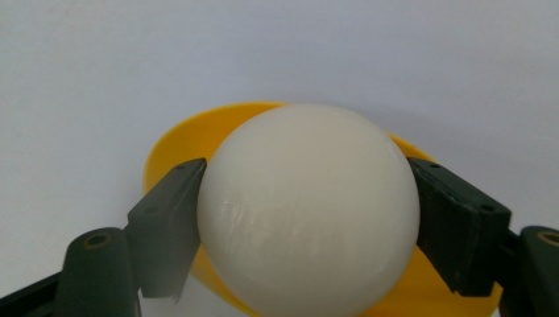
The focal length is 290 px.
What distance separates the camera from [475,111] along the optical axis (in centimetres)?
16.1

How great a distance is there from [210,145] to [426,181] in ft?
0.253

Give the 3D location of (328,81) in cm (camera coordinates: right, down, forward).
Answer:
(3.2, -4.9, 18.1)

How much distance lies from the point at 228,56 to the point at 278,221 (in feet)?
0.517

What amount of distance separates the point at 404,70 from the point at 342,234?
0.142 metres

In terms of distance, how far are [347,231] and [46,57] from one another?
270mm

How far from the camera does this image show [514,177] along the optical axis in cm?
14.6

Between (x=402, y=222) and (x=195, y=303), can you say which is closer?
(x=402, y=222)

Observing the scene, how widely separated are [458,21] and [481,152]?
9.0 cm

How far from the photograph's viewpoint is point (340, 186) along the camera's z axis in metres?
0.075

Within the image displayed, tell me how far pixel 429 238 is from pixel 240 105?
0.082 metres

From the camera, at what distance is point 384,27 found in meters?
0.189

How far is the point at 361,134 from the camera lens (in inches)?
3.30

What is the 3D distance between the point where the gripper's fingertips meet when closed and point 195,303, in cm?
8.9

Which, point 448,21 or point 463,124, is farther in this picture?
point 448,21

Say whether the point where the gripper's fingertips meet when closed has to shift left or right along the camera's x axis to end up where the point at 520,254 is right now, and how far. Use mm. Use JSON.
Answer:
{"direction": "right", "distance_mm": 44}

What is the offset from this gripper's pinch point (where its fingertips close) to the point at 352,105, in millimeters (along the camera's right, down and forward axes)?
(36, -41, 60)

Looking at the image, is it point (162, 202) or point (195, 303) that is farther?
point (195, 303)

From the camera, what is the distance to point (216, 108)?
118 millimetres

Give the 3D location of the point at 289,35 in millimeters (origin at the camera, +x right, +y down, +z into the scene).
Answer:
(8, -86, 198)

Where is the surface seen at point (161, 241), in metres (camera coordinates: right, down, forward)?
(-0.027, 0.019, 0.066)

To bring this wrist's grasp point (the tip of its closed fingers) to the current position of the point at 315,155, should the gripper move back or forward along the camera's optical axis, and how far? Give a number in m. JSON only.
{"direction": "back", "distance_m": 0.035}

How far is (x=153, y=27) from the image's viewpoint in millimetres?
219

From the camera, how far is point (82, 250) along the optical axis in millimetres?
60

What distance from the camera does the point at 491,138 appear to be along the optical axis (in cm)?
15.5

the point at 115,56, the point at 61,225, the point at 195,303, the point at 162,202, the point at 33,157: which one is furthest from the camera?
the point at 115,56

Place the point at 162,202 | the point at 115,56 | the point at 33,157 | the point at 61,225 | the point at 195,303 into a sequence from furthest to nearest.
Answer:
the point at 115,56
the point at 33,157
the point at 61,225
the point at 195,303
the point at 162,202
